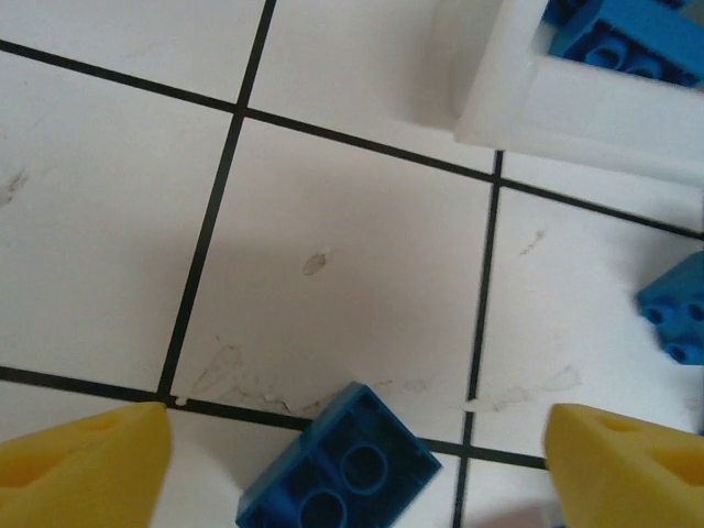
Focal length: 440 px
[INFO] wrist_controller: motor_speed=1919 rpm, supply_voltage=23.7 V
Quick one: the surface at (595, 310) nearer the lens than the blue brick at (336, 474)?
no

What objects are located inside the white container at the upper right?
Blue toy bricks

What distance is the surface at (144, 232) from the camera at? No need to be exact. Tell me briefly.
Looks like 14 cm.

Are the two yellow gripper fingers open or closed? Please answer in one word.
Open

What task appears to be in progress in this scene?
Collecting blue bricks into a container

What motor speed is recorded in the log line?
The recorded motor speed is 1919 rpm.

